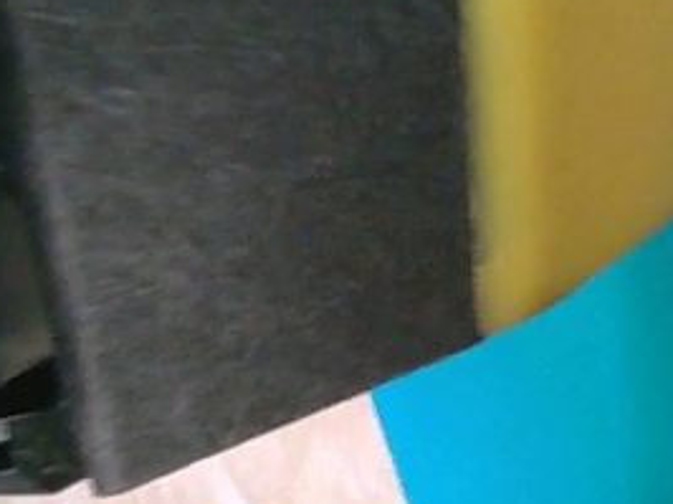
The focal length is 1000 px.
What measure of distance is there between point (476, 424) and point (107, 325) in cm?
6.5

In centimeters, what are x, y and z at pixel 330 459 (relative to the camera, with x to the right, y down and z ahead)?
(-0.1, 3.2, 15.5)

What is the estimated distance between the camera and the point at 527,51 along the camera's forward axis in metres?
0.066

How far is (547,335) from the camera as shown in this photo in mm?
116

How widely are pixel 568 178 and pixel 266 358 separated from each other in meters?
0.026

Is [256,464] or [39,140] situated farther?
[256,464]

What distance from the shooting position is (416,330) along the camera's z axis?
7.3cm

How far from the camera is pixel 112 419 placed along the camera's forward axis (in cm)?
7.6

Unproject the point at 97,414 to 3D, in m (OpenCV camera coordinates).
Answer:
(-0.018, 0.012, 0.077)

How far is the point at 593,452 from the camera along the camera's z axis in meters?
0.111

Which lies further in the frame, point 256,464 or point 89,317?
point 256,464

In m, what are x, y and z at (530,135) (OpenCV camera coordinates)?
(0.013, -0.008, 0.068)

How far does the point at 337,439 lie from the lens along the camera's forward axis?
0.152 metres

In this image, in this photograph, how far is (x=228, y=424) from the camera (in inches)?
3.00

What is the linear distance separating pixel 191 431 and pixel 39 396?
0.063ft

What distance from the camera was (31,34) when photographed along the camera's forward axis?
6.8 cm

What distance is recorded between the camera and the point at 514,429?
12.1cm

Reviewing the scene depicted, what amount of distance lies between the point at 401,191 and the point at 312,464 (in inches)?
3.82

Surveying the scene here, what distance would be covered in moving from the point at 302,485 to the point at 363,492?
0.017 meters
